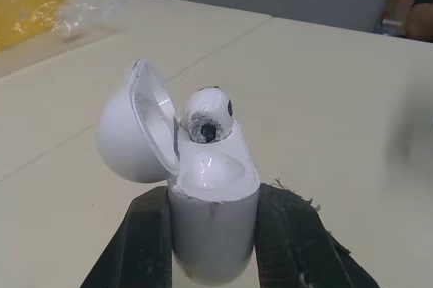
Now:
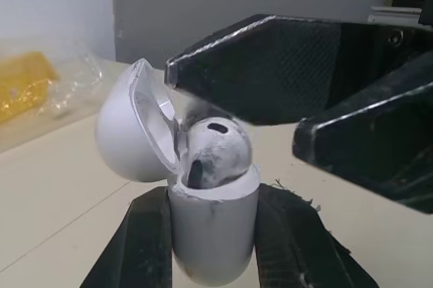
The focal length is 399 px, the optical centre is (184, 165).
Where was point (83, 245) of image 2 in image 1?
[96, 147]
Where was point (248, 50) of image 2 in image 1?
moved
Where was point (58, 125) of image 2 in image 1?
[69, 47]
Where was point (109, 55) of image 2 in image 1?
out of view
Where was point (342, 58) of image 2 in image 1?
moved
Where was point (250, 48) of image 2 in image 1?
moved
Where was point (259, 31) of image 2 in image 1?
moved
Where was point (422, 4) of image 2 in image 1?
on the gripper
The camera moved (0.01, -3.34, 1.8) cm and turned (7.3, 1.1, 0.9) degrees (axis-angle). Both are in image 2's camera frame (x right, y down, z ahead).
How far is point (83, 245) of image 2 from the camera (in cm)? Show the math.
Same point in image 1: (96, 147)
Lens distortion: small
Without the rotation = (96, 147) rotated by (-7.3, -1.1, -0.9) degrees = (88, 199)
Shift in y = 199 − 245 = -46 px
Pixels from centre = 199 − 165 = 34 px
Depth = (focal length × move down − pixels from centre × move ahead) / shift = (399 × (-3.34) − 34 × 1.8) / (-46) = (-1332.66 − 61.2) / (-46) = -1393.86 / (-46) = 30.3 cm
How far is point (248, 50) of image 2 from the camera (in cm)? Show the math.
Same point in image 1: it moved, so can't triangulate
Estimated depth ≈ 9.2 cm
